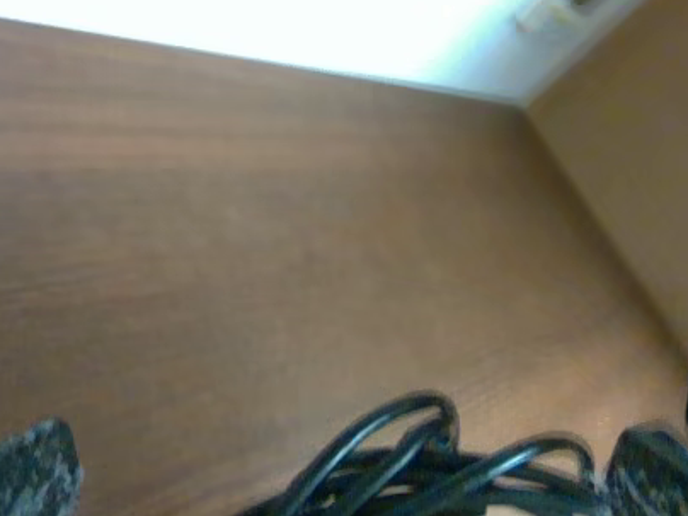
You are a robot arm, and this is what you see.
The range from the camera to the surface at (603, 143) is 0.93 metres.
In this image, the depth of the surface at (154, 86) is roughly 0.49 metres.
Measured in 3D, the distance from the surface at (603, 143) to the surface at (154, 86) is 0.75 metres.
The range from the camera to the surface at (530, 366) is 0.59 metres.
The surface at (137, 469) has a depth from the camera of 0.32 metres.
The actual distance between the surface at (137, 469) and the surface at (527, 12) is close to 0.73 metres.
